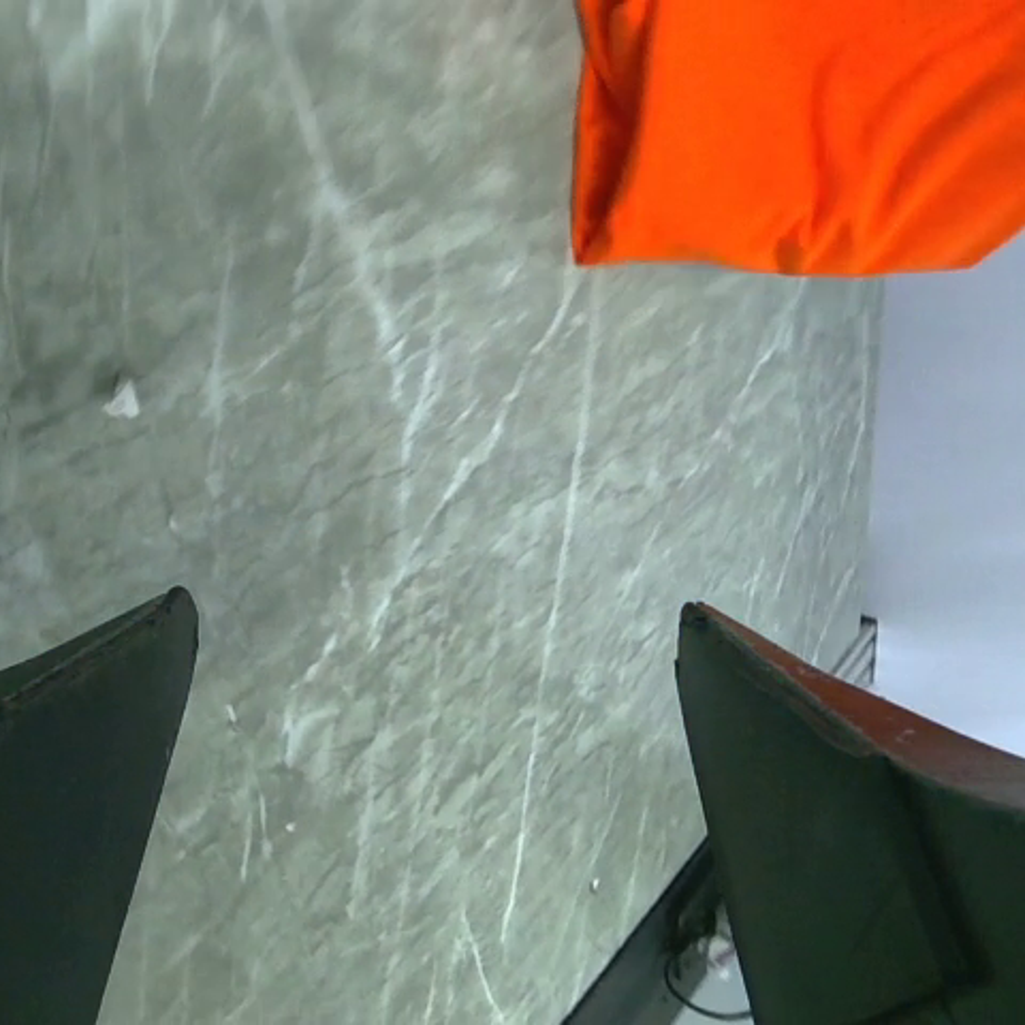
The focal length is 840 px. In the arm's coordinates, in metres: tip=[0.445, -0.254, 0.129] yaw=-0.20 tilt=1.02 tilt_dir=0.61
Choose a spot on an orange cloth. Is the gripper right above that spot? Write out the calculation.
Orange cloth: at (791, 137)
Where the gripper would land: (126, 518)
Gap right in the image ≈ 0.268 m
Gap up in the image ≈ 0.132 m
Image right, in the arm's axes = (cos(yaw), sin(yaw)) = (cos(-0.20), sin(-0.20)) = (0.980, -0.199)
Image up, in the arm's axes = (-sin(yaw), cos(yaw)) = (0.199, 0.980)
Move = gap right × image right + gap up × image up = 0.268 × (0.980, -0.199) + 0.132 × (0.199, 0.980) = (0.289, 0.076) m
Target = tip + move = (0.445, -0.254) + (0.289, 0.076) = (0.734, -0.178) m
Length of the move = √(0.289² + 0.076²) = 0.299 m
Lined up (within 0.02 m)? 0.299 ≥ 0.02, so no
